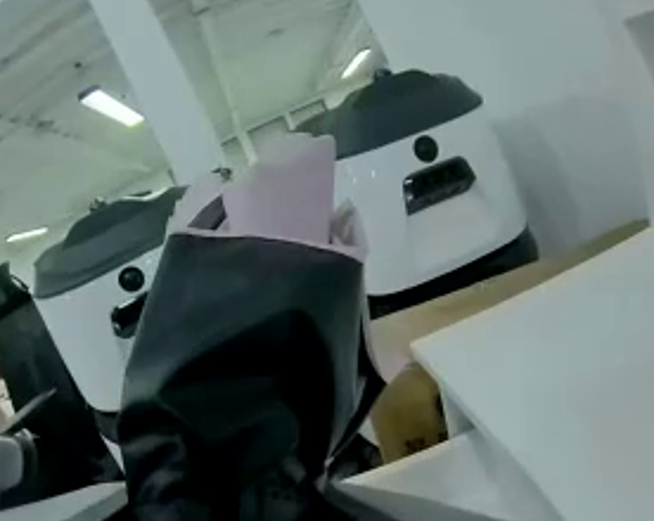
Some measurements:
* **the surface at (152, 472) depth (from camera):** 73 millimetres.
* **less depth (the surface at (240, 27) vs the surface at (441, 20)):** The surface at (441, 20).
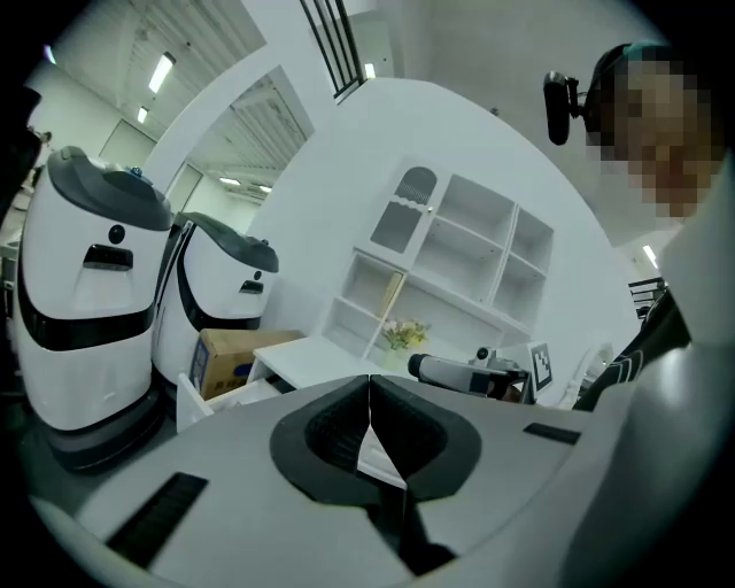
* **the surface at (498, 249) depth (from camera):** 776 millimetres.
* **less depth (the surface at (409, 164) vs the surface at (319, 136)):** The surface at (409, 164).
